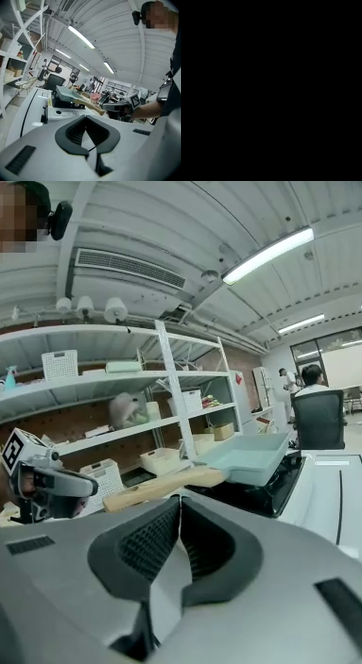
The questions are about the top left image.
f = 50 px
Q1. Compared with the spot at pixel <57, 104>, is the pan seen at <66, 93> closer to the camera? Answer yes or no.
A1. No

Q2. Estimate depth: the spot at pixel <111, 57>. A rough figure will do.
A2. 236cm

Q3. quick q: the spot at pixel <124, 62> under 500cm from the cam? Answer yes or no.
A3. Yes

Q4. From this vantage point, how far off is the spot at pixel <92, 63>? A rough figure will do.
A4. 378cm

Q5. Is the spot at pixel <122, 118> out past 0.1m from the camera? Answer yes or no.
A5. Yes

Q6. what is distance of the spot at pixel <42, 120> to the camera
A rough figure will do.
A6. 14cm

